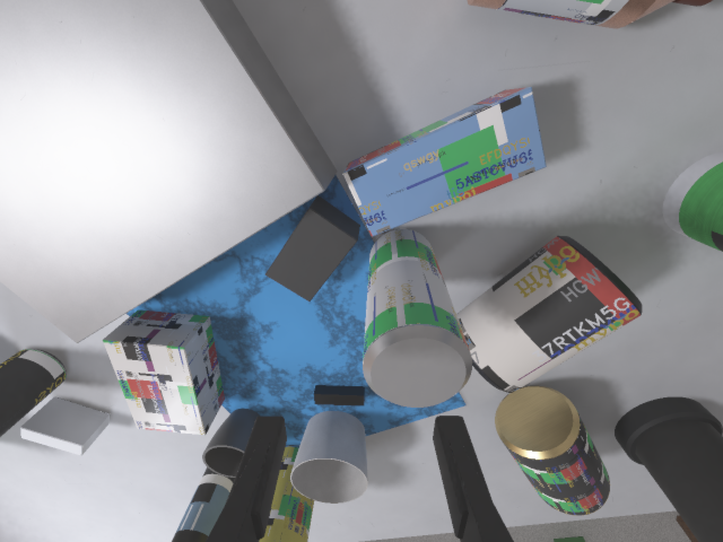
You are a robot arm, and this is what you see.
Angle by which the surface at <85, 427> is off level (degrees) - 90°
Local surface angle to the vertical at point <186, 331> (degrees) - 0°
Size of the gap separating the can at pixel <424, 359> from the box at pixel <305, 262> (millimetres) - 18 millimeters
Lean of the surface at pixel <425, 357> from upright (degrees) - 90°
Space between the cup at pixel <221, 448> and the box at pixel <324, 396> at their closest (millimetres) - 75 millimeters
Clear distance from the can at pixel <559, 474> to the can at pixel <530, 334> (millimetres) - 62 millimeters
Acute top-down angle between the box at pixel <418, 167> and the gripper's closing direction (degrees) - 24°
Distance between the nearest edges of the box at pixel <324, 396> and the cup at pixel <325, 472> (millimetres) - 24 millimeters
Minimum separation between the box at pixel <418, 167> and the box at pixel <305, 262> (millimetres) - 12 millimeters
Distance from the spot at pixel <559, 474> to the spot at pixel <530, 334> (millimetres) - 161 millimeters
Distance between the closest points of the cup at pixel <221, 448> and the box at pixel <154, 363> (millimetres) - 12 millimeters
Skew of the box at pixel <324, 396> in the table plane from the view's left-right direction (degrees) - 1°
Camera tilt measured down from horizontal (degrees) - 62°
